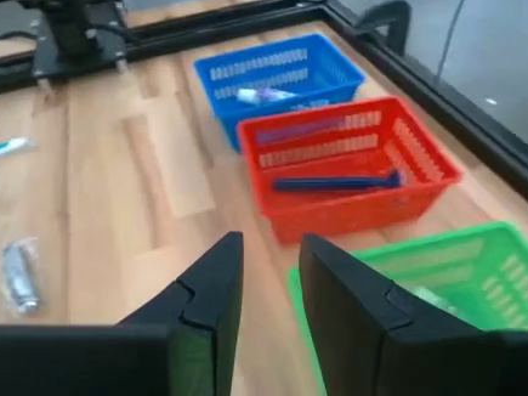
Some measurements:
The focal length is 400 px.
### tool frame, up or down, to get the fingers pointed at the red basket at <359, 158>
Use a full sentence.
In the gripper frame, the vertical direction toward the red basket at <359, 158> is down.

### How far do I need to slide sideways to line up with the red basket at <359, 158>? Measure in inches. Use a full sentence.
With respect to the gripper tips, the lateral displacement of the red basket at <359, 158> is 4.1 inches right.

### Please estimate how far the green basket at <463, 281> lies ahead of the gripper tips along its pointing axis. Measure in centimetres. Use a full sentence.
Along the gripper's pointing direction, the green basket at <463, 281> lies ahead of the fingertips by 14.2 centimetres.

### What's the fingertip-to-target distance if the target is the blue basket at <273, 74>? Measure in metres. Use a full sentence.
The Euclidean distance from the gripper fingertips to the blue basket at <273, 74> is 0.389 metres.

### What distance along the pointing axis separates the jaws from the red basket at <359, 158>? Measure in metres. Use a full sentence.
Measured along the approach axis, the fingertips are short of the red basket at <359, 158> by 0.270 metres.

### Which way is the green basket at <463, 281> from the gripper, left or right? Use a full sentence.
Compared with the jaws, the green basket at <463, 281> is off to the right.

